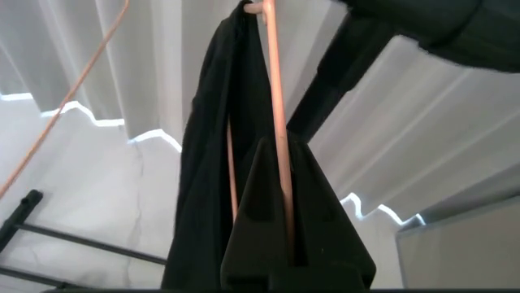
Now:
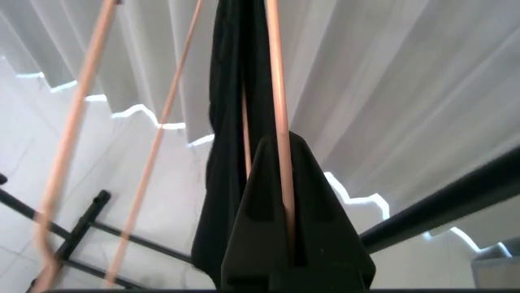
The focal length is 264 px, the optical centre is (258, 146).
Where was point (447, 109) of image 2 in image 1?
[359, 97]
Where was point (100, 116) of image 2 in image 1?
[25, 116]
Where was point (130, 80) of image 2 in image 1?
[61, 75]
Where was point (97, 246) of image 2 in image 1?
[28, 249]
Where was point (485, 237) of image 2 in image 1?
[407, 210]
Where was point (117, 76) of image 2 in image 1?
[46, 71]
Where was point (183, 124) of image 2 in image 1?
[122, 120]
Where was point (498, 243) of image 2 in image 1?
[416, 214]
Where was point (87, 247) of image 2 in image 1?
[15, 251]
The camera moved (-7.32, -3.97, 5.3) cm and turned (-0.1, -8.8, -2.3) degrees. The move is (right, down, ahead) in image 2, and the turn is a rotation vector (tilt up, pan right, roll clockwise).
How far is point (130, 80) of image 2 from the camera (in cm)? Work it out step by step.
In image 1: (61, 75)
Lens distortion: small
With the camera's turn undone = (61, 75) rotated by (0.1, 8.8, 2.3) degrees = (121, 75)
Disparity in x = 121 - 130 = -9 px, too small to triangulate
Depth ≈ 111.0 cm
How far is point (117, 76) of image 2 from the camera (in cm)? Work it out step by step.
In image 1: (46, 71)
Lens distortion: small
With the camera's turn undone = (46, 71) rotated by (0.1, 8.8, 2.3) degrees = (108, 71)
Disparity in x = 108 - 117 = -9 px, too small to triangulate
Depth ≈ 109.8 cm
